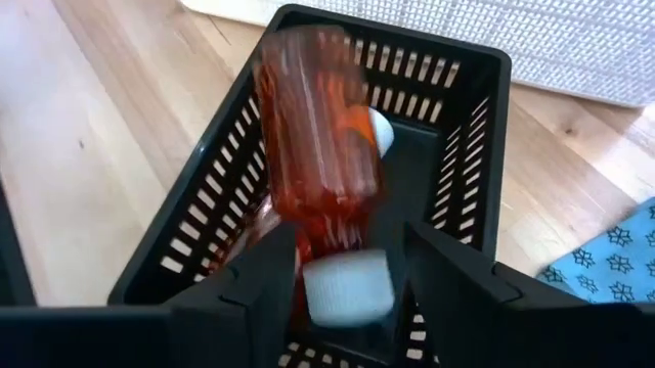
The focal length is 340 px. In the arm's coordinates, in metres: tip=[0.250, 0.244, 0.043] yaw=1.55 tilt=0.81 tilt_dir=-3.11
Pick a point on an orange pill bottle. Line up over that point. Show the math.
Orange pill bottle: pixel (311, 163)
Spot straight below the gripper: (357, 240)
Error right in the image ≈ -0.013 m
Error up in the image ≈ 0.020 m
Image right, in the arm's axes = (cos(yaw), sin(yaw)) = (cos(1.55), sin(1.55)) = (0.021, 1.000)
Image up, in the arm's axes = (-sin(yaw), cos(yaw)) = (-1.000, 0.021)
Move = error right × image right + error up × image up = -0.013 × (0.021, 1.000) + 0.020 × (-1.000, 0.021) = (-0.020, -0.013) m
New position = tip + move = (0.250, 0.244) + (-0.020, -0.013) = (0.230, 0.231) m
Distance to move = √((-0.020)² + (-0.013)²) = 0.024 m
Lined up before the move (within 0.02 m)? 0.024 ≥ 0.02, so no
